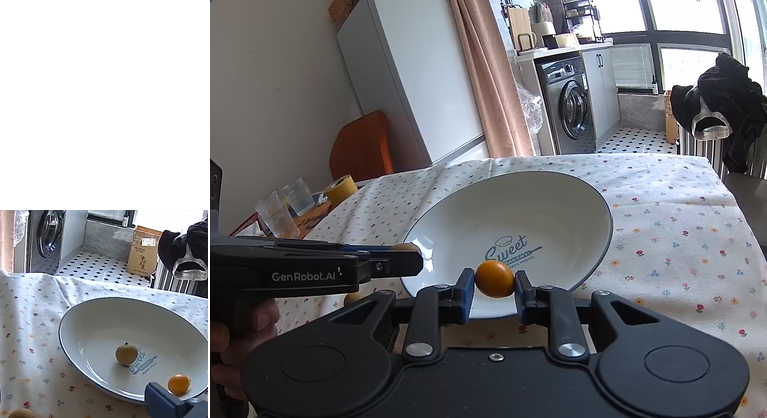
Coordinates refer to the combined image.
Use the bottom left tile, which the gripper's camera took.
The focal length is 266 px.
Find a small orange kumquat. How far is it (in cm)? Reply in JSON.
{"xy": [178, 384], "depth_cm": 27.9}
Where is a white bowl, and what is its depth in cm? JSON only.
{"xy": [77, 331], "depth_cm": 35.0}
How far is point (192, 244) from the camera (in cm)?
112.5
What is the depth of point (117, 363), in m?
0.334
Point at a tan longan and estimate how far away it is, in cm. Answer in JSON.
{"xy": [126, 352], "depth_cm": 32.5}
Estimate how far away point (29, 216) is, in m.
1.583
